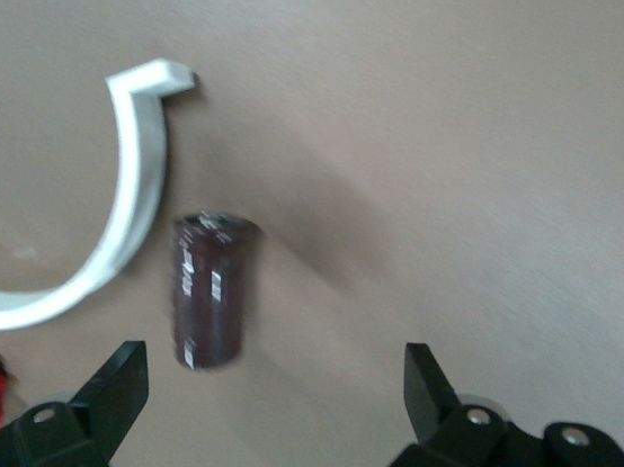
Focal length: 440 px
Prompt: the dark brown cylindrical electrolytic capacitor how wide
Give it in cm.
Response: Roughly 2.8cm.

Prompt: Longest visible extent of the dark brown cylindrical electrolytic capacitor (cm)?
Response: Roughly 6.3cm.

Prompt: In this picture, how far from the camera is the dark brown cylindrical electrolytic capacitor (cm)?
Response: Roughly 16.8cm.

